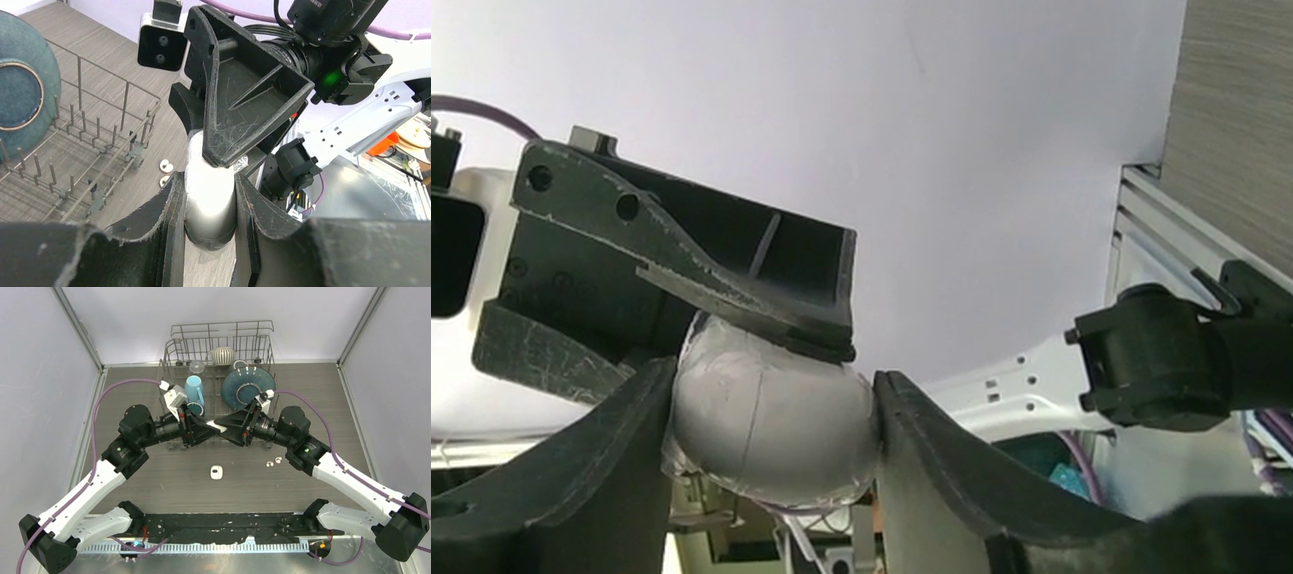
Hey, is the case @ <770, 413> within 2 inches of your fingertips right now? Write 1 for yes and 0 for no. 1
